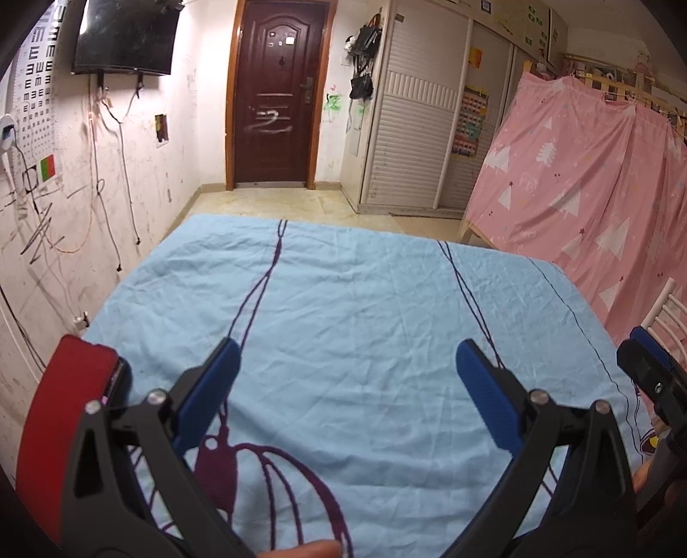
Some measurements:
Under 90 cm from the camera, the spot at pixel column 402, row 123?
Nope.
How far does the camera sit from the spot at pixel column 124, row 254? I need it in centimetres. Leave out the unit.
93.7
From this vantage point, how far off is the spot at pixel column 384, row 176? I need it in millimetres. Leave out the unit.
2071
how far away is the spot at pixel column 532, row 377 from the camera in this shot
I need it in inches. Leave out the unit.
6.7
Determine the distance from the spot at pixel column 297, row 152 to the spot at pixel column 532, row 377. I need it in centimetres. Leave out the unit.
261.0
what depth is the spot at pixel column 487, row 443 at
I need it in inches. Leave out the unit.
4.9
